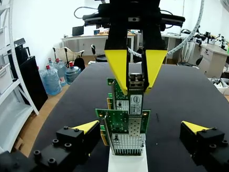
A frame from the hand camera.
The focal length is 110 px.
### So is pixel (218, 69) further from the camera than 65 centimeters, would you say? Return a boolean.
True

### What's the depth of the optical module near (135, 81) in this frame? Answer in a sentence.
The camera sees the optical module near (135, 81) at a depth of 10.1 centimeters.

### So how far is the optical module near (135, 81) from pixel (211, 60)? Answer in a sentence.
The actual distance between the optical module near (135, 81) and pixel (211, 60) is close to 195.3 centimeters.

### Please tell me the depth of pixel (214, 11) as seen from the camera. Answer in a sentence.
Along the camera's viewing axis, pixel (214, 11) is 150.3 centimeters out.

